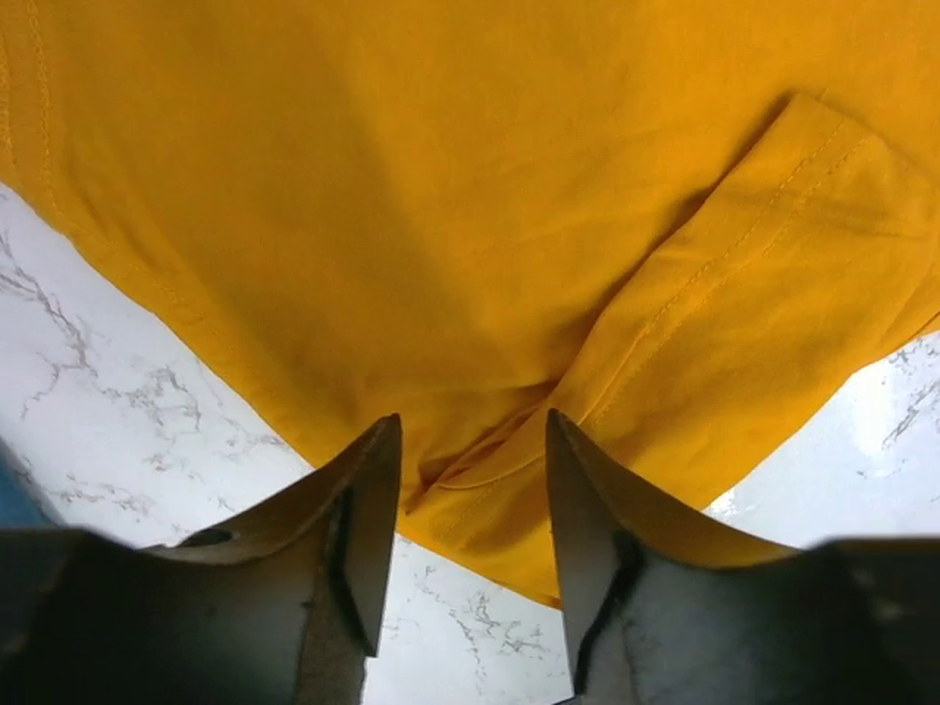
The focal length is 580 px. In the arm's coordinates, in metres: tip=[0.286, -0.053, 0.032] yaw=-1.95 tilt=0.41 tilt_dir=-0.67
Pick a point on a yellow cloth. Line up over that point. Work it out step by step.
Yellow cloth: at (641, 216)
Going straight down, the gripper lands at: (465, 391)
Error right in the image ≈ 0.046 m
Error up in the image ≈ 0.047 m
Image right, in the arm's axes = (cos(yaw), sin(yaw)) = (cos(-1.95), sin(-1.95)) = (-0.370, -0.929)
Image up, in the arm's axes = (-sin(yaw), cos(yaw)) = (0.929, -0.370)
Move = error right × image right + error up × image up = 0.046 × (-0.370, -0.929) + 0.047 × (0.929, -0.370) = (0.027, -0.060) m
Goal = tip + move = (0.286, -0.053) + (0.027, -0.060) = (0.313, -0.113) m
Length of the move = √(0.027² + (-0.060)²) = 0.066 m
Lined up before moving (within 0.02 m)? 0.066 ≥ 0.02, so no
